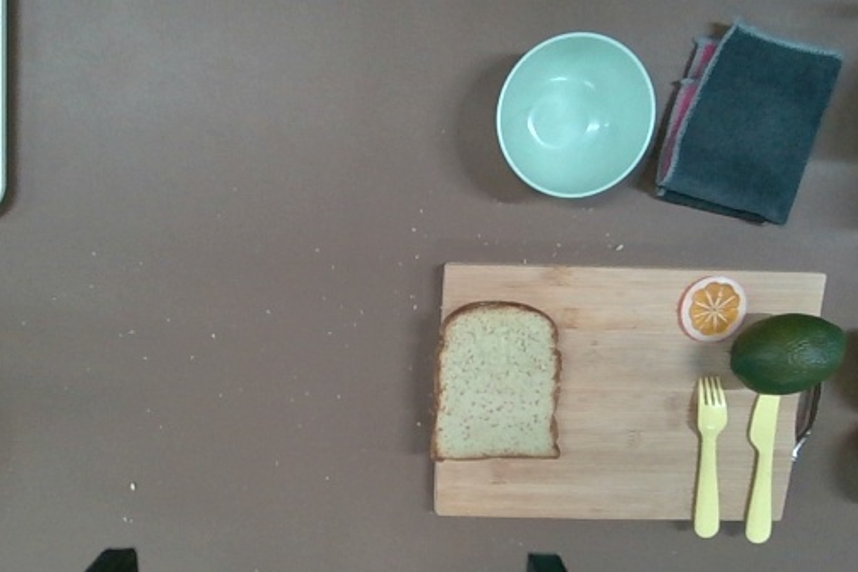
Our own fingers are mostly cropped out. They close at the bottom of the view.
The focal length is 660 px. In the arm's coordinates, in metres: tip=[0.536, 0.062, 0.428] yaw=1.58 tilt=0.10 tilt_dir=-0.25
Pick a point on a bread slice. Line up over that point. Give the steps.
Bread slice: at (497, 377)
Where the gripper would land: (377, 293)
Gap right in the picture ≈ 0.106 m
Gap up in the picture ≈ -0.074 m
Picture right, in the arm's axes = (cos(yaw), sin(yaw)) = (cos(1.58), sin(1.58)) = (-0.009, 1.000)
Picture up, in the arm's axes = (-sin(yaw), cos(yaw)) = (-1.000, -0.009)
Move = gap right × picture right + gap up × picture up = 0.106 × (-0.009, 1.000) + (-0.074) × (-1.000, -0.009) = (0.073, 0.107) m
Goal = tip + move = (0.536, 0.062) + (0.073, 0.107) = (0.609, 0.169) m
Length of the move = √(0.073² + 0.107²) = 0.130 m
Lined up before the move (within 0.02 m)? 0.130 ≥ 0.02, so no
